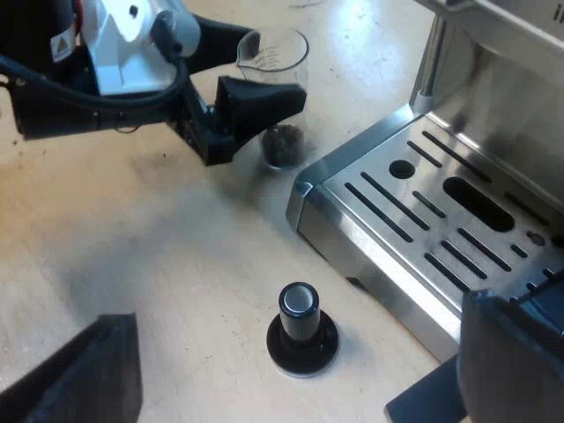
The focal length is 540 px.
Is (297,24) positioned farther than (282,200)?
Yes

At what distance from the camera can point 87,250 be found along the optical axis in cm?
43.9

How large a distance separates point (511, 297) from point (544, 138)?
0.349 ft

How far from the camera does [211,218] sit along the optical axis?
450mm

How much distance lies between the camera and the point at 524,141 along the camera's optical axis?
0.367 m

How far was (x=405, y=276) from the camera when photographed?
350 mm

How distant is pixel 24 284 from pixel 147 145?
0.530ft

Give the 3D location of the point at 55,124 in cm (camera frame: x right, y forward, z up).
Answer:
(-14.1, 32.7, 5.8)

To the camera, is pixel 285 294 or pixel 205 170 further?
pixel 205 170

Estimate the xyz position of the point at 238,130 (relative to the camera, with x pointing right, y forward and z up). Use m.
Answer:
(-0.036, 0.371, 0.062)

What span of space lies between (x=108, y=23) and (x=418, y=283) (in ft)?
0.808

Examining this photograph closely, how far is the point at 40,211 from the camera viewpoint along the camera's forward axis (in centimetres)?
46.5

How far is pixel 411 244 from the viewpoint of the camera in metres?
0.361

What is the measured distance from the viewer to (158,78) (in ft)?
1.134

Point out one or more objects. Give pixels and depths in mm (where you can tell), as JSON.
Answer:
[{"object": "desk", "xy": [176, 291], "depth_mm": 412}, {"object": "pale wooden table", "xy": [176, 264], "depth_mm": 426}, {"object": "measuring glass", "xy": [285, 137]}, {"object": "espresso machine", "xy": [414, 229], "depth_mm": 367}]

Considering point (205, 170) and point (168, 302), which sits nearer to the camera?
point (168, 302)

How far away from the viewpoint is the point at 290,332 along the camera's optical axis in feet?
1.129

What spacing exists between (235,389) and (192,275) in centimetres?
9.8
